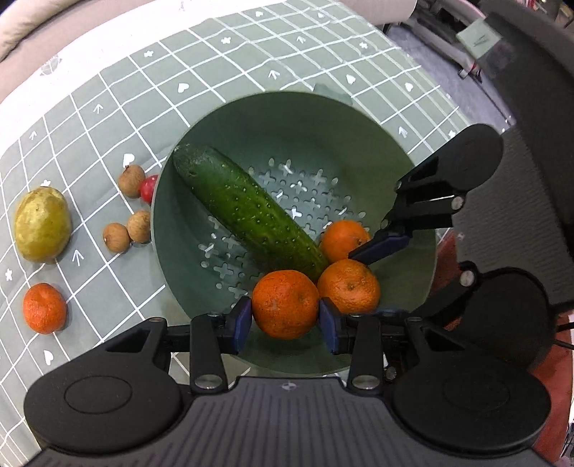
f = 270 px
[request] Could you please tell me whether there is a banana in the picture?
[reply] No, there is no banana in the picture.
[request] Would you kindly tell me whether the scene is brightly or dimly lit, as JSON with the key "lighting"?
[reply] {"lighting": "bright"}
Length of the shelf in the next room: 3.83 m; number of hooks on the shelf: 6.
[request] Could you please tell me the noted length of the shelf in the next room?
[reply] The shelf in the next room is noted as 3.83 m long.
[request] Now find how far the green colander at (359,119) is from the small red fruit at (148,189).
[reply] approximately 18.4 cm
[request] In terms of depth, which comes first from the camera: the green grid-patterned tablecloth at (118,90) or the spot at (343,104)?
[reply] the spot at (343,104)
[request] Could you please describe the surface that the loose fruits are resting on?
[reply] They are resting on a surface covered with a pale green cloth that has a grid of thin dark lines.
